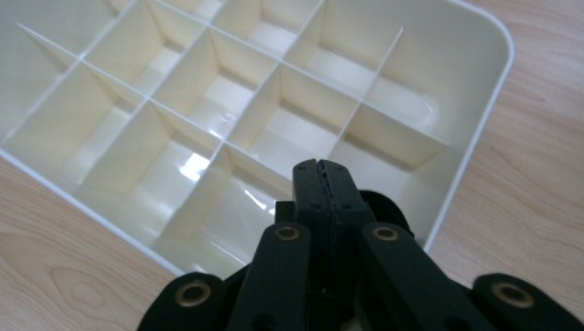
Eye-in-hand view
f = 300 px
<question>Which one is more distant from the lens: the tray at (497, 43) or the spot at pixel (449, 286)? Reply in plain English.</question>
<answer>Of the tray at (497, 43) and the spot at pixel (449, 286), the one sitting further away is the tray at (497, 43).</answer>
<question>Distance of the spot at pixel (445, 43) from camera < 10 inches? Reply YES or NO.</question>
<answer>YES</answer>
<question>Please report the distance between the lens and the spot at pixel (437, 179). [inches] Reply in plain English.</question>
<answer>The spot at pixel (437, 179) sits 6.6 inches from the camera.</answer>
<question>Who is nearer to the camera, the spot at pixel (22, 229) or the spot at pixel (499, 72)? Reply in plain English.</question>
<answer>Of the two, the spot at pixel (22, 229) and the spot at pixel (499, 72), the one nearest the camera is the spot at pixel (499, 72).</answer>
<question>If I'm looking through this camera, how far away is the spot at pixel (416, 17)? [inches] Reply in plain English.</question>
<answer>The z-distance from the camera to the spot at pixel (416, 17) is 7.3 inches.</answer>
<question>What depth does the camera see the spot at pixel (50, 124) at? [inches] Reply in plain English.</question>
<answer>Measured from the camera, the spot at pixel (50, 124) is 7.7 inches away.</answer>
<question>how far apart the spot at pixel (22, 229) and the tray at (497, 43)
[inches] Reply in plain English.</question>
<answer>The spot at pixel (22, 229) and the tray at (497, 43) sit about 12.9 inches from each other.</answer>
